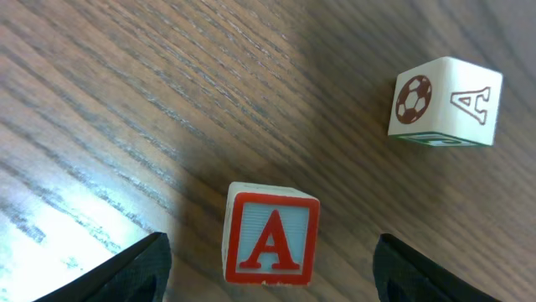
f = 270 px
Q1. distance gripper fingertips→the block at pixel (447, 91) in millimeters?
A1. 91 mm

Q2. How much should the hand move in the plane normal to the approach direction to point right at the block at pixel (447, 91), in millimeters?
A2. right by 70 mm / up by 47 mm

